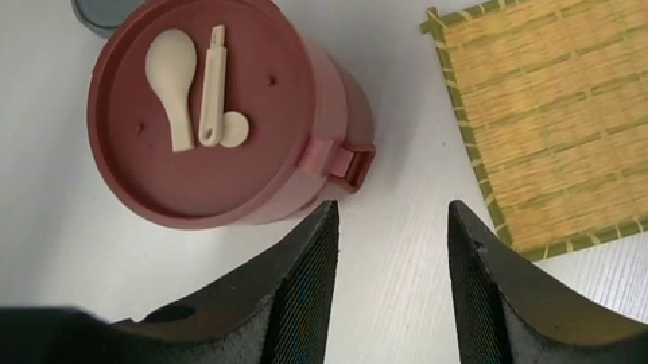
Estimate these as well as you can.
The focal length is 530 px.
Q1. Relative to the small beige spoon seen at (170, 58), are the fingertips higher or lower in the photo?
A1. In the photo, the fingertips appear lower than the small beige spoon seen at (170, 58).

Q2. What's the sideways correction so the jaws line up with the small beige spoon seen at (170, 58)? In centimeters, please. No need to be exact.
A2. 13 cm left or so.

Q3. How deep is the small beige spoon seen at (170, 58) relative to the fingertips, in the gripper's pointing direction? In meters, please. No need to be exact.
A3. I'd say 0.16 m.

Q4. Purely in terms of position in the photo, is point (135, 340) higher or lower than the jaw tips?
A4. In the photo, point (135, 340) appears lower than the jaw tips.

